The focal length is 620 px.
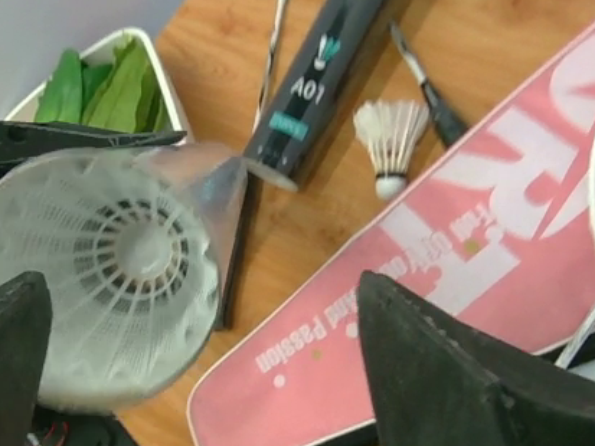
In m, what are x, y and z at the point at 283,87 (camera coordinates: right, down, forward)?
(-0.015, -0.131, 0.595)

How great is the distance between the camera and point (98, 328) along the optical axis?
163mm

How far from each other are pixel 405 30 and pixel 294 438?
41.0cm

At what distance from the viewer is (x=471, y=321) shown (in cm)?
47.4

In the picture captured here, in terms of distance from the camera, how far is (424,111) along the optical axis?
0.563m

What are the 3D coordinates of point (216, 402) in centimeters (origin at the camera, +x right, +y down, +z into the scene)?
(-7.2, 15.8, 54.2)

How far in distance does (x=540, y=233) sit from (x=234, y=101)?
0.374m

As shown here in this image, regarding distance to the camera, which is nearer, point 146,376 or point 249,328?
point 146,376

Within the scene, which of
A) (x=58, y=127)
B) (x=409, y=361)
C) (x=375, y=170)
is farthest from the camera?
(x=375, y=170)

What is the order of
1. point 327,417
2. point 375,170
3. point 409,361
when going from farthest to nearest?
point 375,170, point 327,417, point 409,361

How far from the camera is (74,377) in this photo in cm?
15.4

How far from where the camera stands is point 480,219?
0.496 m

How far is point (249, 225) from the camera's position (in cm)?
63.3

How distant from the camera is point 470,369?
0.090 metres

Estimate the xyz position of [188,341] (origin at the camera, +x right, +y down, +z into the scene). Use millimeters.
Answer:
(-29, 32, 162)

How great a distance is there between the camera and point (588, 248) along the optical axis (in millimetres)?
461

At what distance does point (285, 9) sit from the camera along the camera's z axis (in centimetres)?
73.3

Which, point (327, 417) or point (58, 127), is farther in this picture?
point (327, 417)

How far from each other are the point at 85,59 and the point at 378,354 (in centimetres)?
71.2

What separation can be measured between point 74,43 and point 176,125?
286mm

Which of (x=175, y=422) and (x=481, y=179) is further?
(x=175, y=422)

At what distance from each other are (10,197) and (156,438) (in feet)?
1.595

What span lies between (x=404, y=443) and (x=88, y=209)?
0.096 meters
